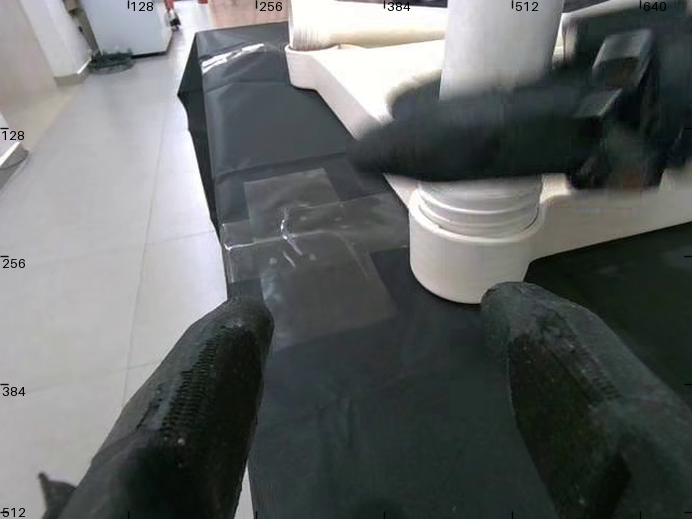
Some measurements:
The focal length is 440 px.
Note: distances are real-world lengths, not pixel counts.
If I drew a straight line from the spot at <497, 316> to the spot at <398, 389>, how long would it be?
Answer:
9.7 centimeters
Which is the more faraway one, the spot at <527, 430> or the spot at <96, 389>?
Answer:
the spot at <96, 389>
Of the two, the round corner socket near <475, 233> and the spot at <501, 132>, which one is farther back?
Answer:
the round corner socket near <475, 233>
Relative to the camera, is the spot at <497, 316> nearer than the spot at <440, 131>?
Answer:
yes
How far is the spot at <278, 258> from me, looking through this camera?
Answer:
25.4 centimeters
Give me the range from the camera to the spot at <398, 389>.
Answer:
18.0 centimeters
